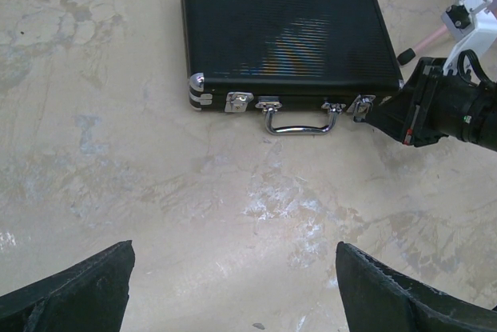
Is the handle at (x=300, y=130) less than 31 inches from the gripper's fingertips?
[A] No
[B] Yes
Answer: B
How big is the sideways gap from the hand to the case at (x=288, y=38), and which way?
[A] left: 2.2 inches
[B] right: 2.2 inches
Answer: B
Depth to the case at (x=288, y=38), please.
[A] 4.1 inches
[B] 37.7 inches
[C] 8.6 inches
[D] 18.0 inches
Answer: D
